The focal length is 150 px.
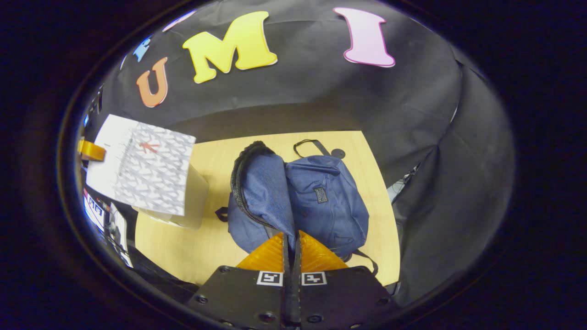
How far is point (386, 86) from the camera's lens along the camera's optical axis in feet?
1.24

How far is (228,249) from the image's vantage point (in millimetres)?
392

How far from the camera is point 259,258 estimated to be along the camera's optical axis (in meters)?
0.09

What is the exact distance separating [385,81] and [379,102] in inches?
4.48

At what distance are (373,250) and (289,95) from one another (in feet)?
2.12

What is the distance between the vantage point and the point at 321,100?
1.600 feet

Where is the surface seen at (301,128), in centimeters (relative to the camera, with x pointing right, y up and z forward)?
(5.0, 25.2, 63.3)

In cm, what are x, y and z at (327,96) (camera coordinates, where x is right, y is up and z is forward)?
(13.4, 34.3, 46.9)

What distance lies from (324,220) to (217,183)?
1.417ft

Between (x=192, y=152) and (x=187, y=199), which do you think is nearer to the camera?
(x=187, y=199)

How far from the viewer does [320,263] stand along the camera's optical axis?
0.09 m

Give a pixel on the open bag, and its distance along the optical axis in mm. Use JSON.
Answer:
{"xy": [298, 201], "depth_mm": 409}

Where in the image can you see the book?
(142,165)

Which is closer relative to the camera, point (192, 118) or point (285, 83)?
point (285, 83)

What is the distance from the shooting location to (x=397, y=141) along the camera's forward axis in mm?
585

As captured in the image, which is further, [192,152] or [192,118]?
[192,152]

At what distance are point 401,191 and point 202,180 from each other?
1320 mm

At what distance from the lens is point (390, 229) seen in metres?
0.37

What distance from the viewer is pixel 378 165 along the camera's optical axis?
0.77m
